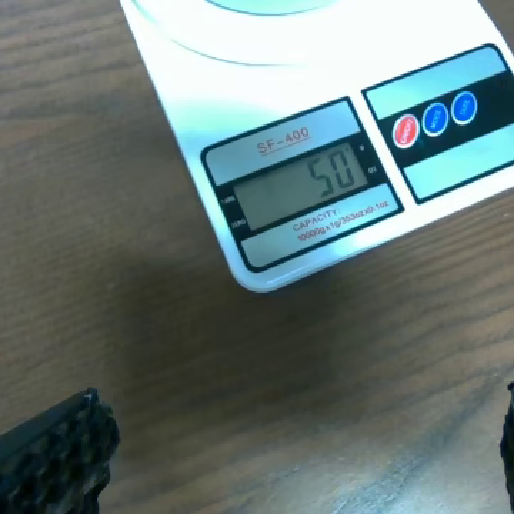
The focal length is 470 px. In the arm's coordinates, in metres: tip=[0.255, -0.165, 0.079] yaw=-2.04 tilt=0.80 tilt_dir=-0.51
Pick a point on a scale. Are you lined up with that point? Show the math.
Scale: at (359, 120)
Where the gripper would land if it went straight down: (297, 421)
Offset right in the picture ≈ 0.024 m
Offset up in the picture ≈ 0.120 m
Picture right, in the arm's axes = (cos(yaw), sin(yaw)) = (cos(-2.04), sin(-2.04)) = (-0.452, -0.892)
Picture up, in the arm's axes = (-sin(yaw), cos(yaw)) = (0.892, -0.452)
Move = offset right · picture right + offset up · picture up = 0.024 · (-0.452, -0.892) + 0.120 · (0.892, -0.452) = (0.096, -0.076) m
Goal = tip + move = (0.255, -0.165) + (0.096, -0.076) = (0.351, -0.241) m
Distance to move = √(0.096² + (-0.076)²) = 0.122 m
Lined up (within 0.02 m)? 0.122 ≥ 0.02, so no
